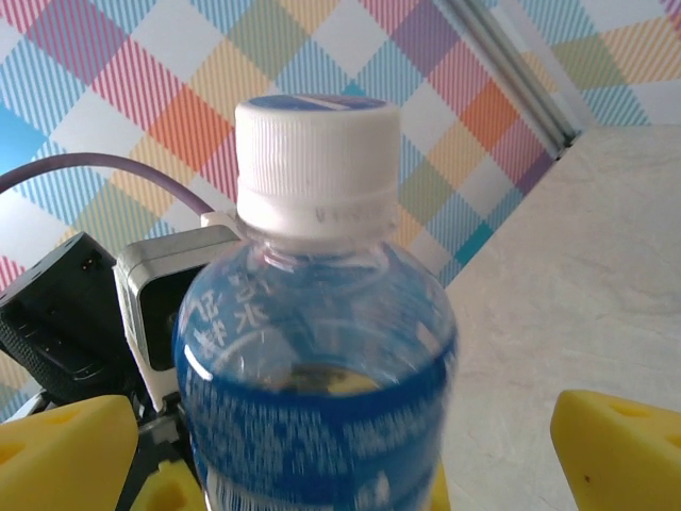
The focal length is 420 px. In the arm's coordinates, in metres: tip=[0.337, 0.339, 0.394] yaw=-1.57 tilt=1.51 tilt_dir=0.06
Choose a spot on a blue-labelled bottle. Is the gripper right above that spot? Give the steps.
Blue-labelled bottle: at (315, 334)
Where the gripper would land: (342, 414)
Gap right in the picture ≈ 0.015 m (measured in the arm's xy plane; from this camera angle, the point appears left of the landing spot)
Gap up in the picture ≈ -0.004 m
Picture right, in the arm's axes = (cos(yaw), sin(yaw)) = (cos(-1.57), sin(-1.57)) = (0.001, -1.000)
Picture up, in the arm's axes = (-sin(yaw), cos(yaw)) = (1.000, 0.001)
Move = gap right × picture right + gap up × picture up = 0.015 × (0.001, -1.000) + (-0.004) × (1.000, 0.001) = (-0.004, -0.015) m
Target = tip + move = (0.337, 0.339) + (-0.004, -0.015) = (0.333, 0.324) m
Distance to move = √((-0.004)² + (-0.015)²) = 0.016 m
Lined up (within 0.02 m)? 0.016 < 0.02, so yes
